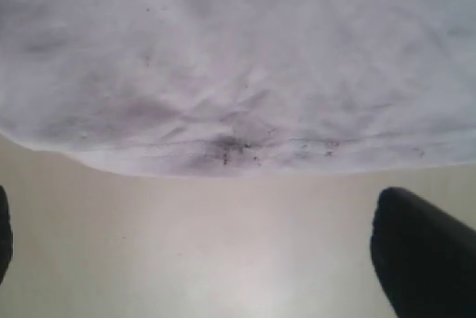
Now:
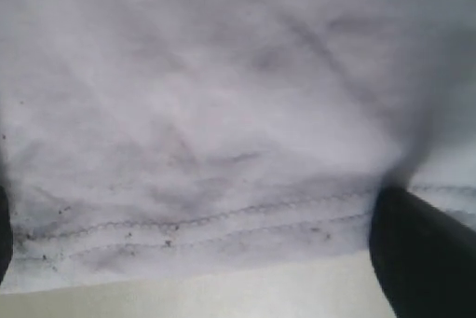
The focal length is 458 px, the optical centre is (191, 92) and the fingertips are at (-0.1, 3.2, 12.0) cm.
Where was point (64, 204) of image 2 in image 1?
[272, 127]
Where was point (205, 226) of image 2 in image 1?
[354, 144]
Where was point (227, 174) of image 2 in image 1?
[372, 115]
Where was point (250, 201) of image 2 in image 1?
[382, 131]
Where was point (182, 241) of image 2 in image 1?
[337, 152]
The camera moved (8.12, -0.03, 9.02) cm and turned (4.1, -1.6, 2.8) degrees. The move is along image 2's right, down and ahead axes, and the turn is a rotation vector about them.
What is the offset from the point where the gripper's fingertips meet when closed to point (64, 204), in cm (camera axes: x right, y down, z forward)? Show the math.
Match in image 1: (272, 127)
Lens distortion: small
With the camera's turn undone = (272, 127) rotated by (-4.1, 1.6, -2.8) degrees = (288, 156)
Shift in x = 288 − 64 = 224 px
Pixels from centre = 288 − 191 = 97 px
Depth = (focal length × move right − pixels from centre × move ahead) ÷ shift = (458 × 8.12 − 97 × 9.02) ÷ 224 = (3718.96 − 874.94) ÷ 224 = 2844.02 ÷ 224 = 12.7 cm
Right of the camera = (x − centre x) × depth ÷ focal length = (64 − 191) × 12.7 ÷ 458 = -3.5 cm
Down from the camera = (y − centre y) × depth ÷ focal length = (204 − 92) × 12.7 ÷ 458 = 3.1 cm
From the fingertips = (right, down, depth) − fingertips = (-3.5, 3.1, 12.7) − (-0.1, 3.2, 12.0) = (-3.4, -0.1, 0.7) cm
Would the fingertips close on that exact spot? maybe
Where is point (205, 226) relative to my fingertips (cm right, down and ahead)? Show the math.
Match in image 1: (354, 144)
Lens distortion: small
With the camera's turn undone = (354, 144) rotated by (-4.1, 1.6, -2.8) degrees = (374, 170)
Shift in x = 374 − 205 = 169 px
Pixels from centre = 374 − 191 = 183 px
Depth = (focal length × move right − pixels from centre × move ahead) ÷ shift = (458 × 8.12 − 183 × 9.02) ÷ 169 = (3718.96 − 1650.66) ÷ 169 = 2068.3 ÷ 169 = 12.2 cm
Right of the camera = (x − centre x) × depth ÷ focal length = (205 − 191) × 12.2 ÷ 458 = 0.4 cm
Down from the camera = (y − centre y) × depth ÷ focal length = (226 − 92) × 12.2 ÷ 458 = 3.6 cm
From the fingertips = (right, down, depth) − fingertips = (0.4, 3.6, 12.2) − (-0.1, 3.2, 12.0) = (0.5, 0.4, 0.2) cm
Would the fingertips close on that exact spot? yes
